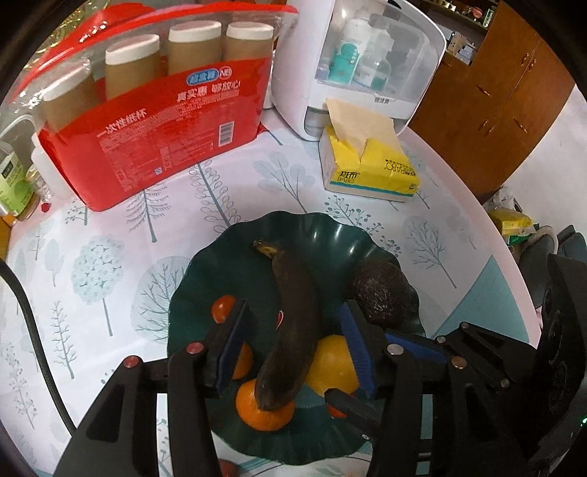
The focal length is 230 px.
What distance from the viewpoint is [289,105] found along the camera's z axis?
0.975 ft

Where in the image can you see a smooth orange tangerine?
(262, 412)

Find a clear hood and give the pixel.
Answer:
(360, 69)

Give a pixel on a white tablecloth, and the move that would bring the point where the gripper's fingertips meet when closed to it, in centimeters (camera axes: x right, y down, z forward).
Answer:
(109, 257), offset (-20.5, -2.6, 6.3)

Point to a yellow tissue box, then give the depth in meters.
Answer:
[371, 165], 0.255 meters

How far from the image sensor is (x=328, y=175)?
0.903 feet

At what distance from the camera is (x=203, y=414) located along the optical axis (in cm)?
4.9

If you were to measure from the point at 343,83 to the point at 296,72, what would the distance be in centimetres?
6.4

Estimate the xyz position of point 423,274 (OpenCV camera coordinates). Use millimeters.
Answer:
(169, 33, 256)

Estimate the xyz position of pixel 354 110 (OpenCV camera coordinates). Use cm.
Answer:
(8.3, -18.3, 25.1)

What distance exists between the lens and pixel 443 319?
231 millimetres

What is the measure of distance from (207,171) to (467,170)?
1764 mm

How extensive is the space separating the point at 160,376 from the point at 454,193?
0.514 m

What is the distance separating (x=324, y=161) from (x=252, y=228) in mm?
150

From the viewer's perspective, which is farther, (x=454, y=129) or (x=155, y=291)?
(x=454, y=129)

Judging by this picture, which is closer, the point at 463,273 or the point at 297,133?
the point at 463,273

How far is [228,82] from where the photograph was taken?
7.38 inches

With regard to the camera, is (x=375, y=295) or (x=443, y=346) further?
(x=375, y=295)

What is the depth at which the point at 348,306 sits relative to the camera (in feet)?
0.361

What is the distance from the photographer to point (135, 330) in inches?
6.61

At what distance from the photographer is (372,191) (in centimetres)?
28.7
